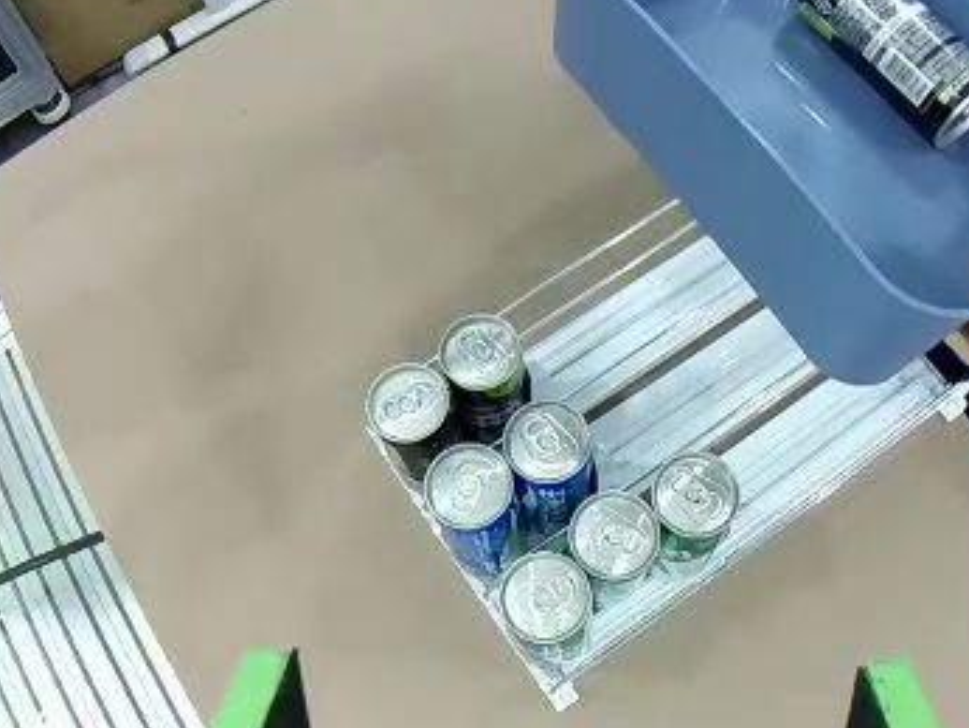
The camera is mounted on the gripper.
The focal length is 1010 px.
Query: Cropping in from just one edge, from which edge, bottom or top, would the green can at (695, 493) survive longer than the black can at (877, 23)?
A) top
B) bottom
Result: A
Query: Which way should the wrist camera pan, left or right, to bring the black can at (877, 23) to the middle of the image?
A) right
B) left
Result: A
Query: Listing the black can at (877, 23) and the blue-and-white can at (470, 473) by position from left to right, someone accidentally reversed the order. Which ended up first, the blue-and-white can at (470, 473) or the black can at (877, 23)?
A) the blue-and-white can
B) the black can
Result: B
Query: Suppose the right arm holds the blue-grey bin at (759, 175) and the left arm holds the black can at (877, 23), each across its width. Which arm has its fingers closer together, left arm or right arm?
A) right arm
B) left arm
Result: B
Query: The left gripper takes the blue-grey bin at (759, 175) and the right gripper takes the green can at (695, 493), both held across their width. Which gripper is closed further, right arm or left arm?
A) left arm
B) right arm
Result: B
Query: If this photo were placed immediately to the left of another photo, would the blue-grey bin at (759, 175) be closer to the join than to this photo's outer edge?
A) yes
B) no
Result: A
